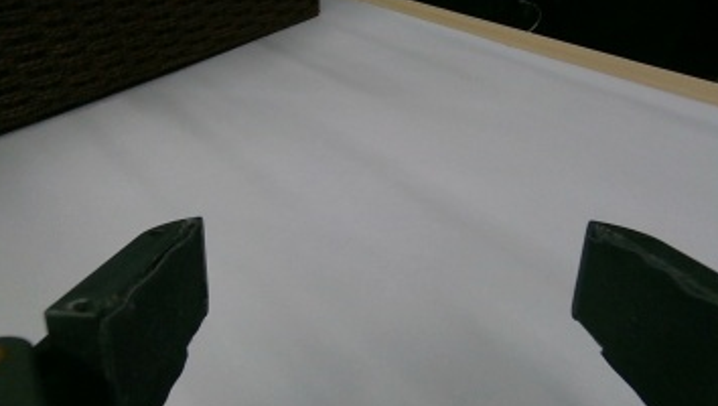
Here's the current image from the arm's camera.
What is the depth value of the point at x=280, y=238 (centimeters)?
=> 25.4 centimeters
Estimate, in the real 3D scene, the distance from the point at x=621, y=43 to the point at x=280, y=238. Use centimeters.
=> 157.9 centimeters
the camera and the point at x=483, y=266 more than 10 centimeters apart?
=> yes
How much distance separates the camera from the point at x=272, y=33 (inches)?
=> 18.7 inches
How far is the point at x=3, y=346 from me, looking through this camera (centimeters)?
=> 6.0 centimeters
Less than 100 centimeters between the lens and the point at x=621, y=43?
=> no
